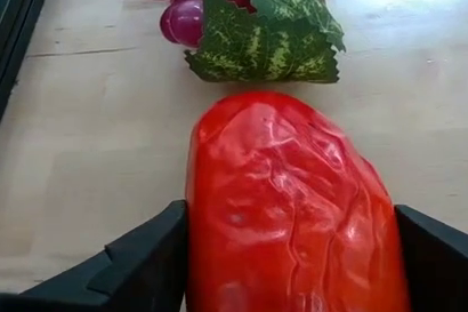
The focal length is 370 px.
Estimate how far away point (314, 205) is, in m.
0.09
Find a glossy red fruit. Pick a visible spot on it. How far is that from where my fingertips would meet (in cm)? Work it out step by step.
Where the fingertips would meet: at (299, 222), depth ≈ 11.0 cm
Glossy red fruit: at (290, 234), depth ≈ 8.2 cm
Forward = object depth − fingertip depth = 8.2 − 11.0 = -2.8 cm
Right of the fingertips ≈ -0.4 cm
Down from the fingertips ≈ -0.2 cm
Straight-line distance = √(forward² + right² + down²) = √((-2.8)² + (-0.4)² + (-0.2)²) = 2.8 cm
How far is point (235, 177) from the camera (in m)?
0.09
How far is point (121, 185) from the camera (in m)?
0.15
